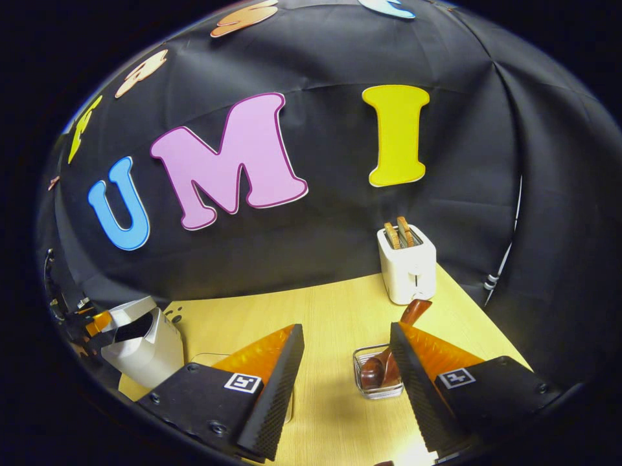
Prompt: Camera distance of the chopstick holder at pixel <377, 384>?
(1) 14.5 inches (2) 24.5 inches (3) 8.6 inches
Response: 3

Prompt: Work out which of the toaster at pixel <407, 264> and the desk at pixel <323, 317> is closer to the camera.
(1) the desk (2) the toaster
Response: 2

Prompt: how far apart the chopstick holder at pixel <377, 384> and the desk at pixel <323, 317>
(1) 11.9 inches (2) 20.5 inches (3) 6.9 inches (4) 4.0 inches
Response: 1

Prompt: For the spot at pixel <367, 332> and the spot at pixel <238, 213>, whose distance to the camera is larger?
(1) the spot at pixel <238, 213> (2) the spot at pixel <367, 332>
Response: 1

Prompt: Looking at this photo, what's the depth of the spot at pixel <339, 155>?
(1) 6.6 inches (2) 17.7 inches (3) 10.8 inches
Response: 2

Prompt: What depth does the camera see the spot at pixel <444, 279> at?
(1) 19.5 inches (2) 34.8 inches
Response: 1

